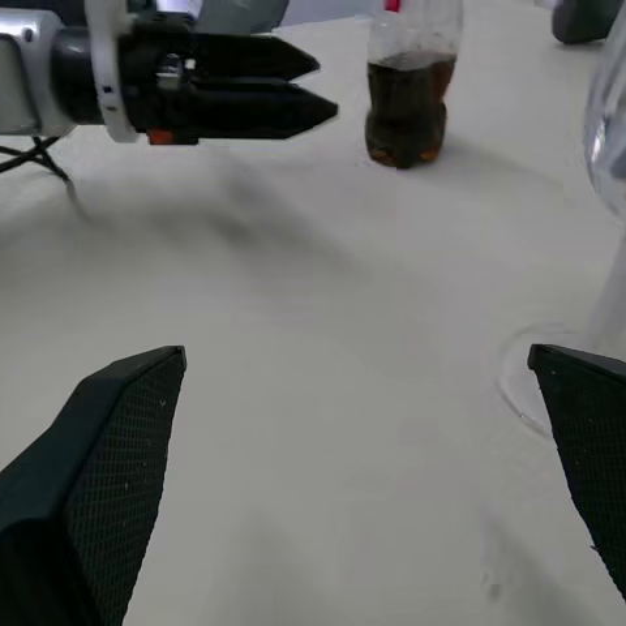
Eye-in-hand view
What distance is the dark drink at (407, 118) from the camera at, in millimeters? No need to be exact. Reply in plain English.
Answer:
By my estimate, the dark drink at (407, 118) is 365 millimeters from the camera.
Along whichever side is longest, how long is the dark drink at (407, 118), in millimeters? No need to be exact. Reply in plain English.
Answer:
The estimated length of the dark drink at (407, 118) is 80 millimeters.
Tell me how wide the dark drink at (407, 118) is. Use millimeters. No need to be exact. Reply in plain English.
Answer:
For the dark drink at (407, 118), the width is 56 millimeters.
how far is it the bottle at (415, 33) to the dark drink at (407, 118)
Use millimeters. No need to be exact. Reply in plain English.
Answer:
Between the bottle at (415, 33) and the dark drink at (407, 118), the distance is 54 millimeters.
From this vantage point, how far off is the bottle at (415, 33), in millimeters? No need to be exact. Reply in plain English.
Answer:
The z-distance from the camera to the bottle at (415, 33) is 334 millimeters.
